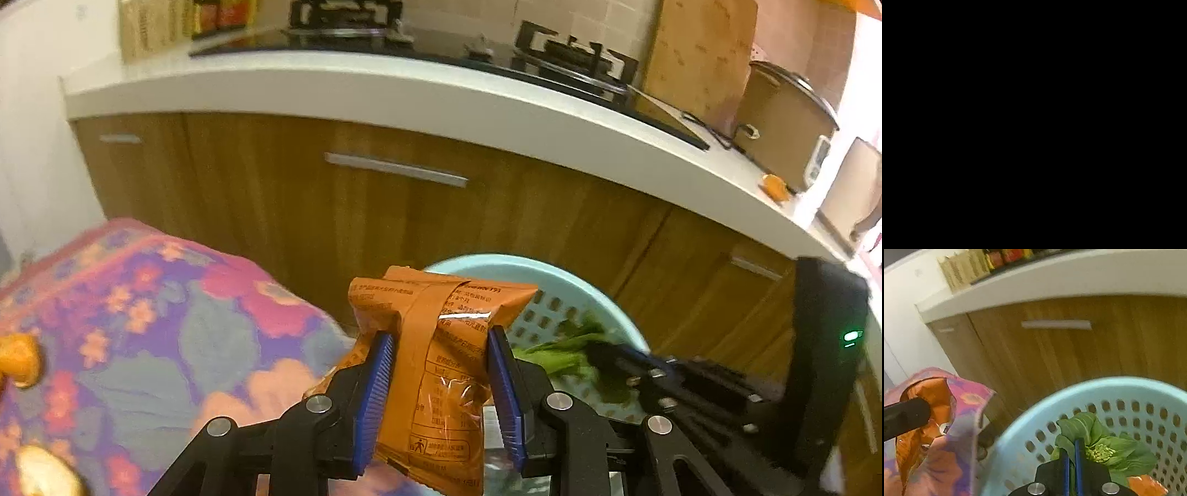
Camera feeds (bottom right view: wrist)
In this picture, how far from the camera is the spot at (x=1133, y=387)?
25.2cm

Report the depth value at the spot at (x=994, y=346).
53.6cm

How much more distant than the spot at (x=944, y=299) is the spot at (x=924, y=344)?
26.0cm

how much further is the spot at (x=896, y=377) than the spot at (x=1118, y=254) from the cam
56.4cm

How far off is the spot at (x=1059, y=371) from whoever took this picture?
41.4cm

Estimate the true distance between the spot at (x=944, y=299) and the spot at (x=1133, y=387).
54.9cm

